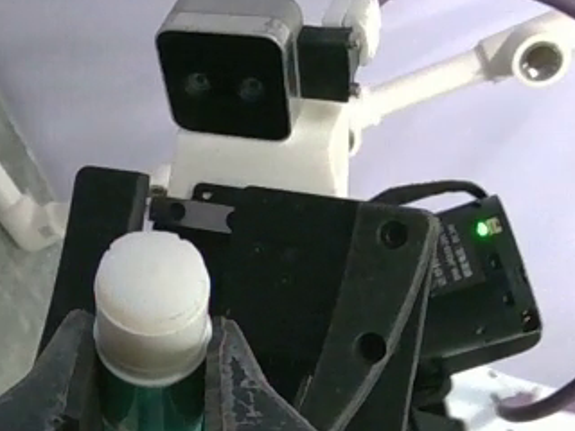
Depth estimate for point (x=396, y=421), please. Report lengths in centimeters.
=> Approximately 22.0cm.
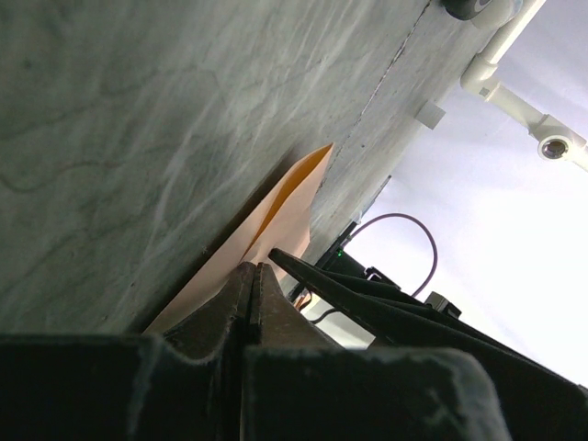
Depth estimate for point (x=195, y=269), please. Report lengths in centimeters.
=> Approximately 10.4cm.
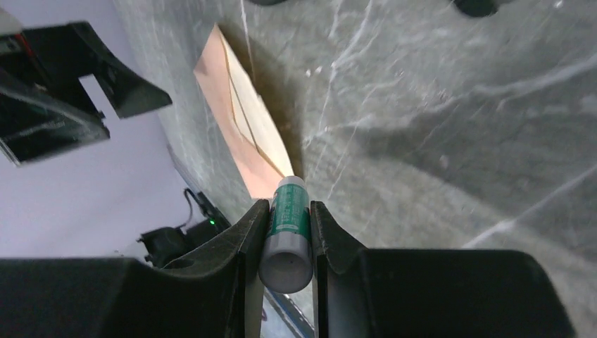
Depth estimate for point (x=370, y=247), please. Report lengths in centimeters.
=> Approximately 21.2cm.
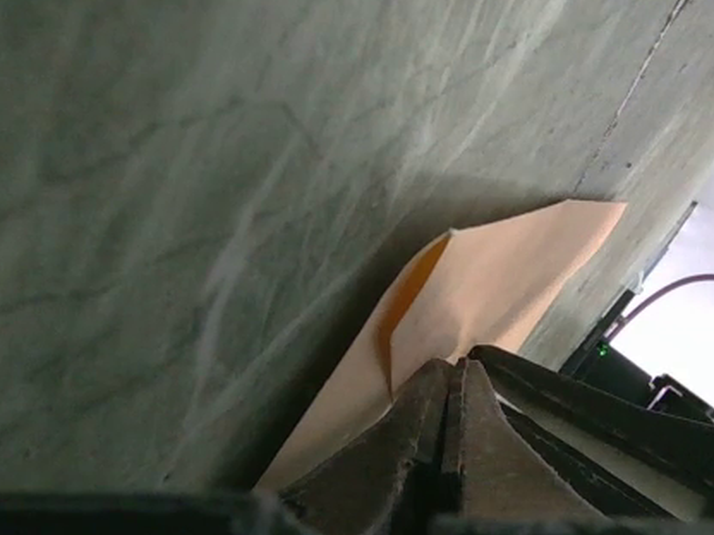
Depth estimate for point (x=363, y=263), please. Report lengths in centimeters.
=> Approximately 8.6cm.
